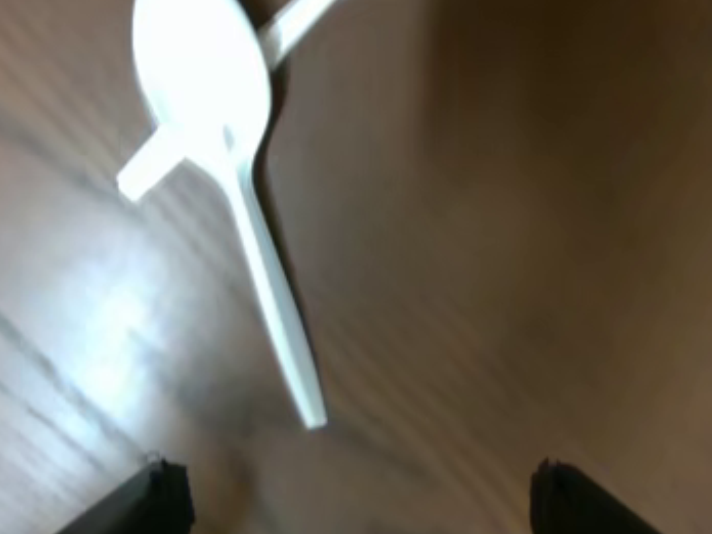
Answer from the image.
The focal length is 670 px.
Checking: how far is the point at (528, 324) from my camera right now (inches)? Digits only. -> 9.7
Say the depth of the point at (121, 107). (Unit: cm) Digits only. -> 21.7
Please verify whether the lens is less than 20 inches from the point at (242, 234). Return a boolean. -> True
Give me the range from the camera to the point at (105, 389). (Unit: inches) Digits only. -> 9.7
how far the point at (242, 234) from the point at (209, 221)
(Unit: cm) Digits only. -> 1.3
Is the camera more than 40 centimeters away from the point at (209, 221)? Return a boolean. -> False
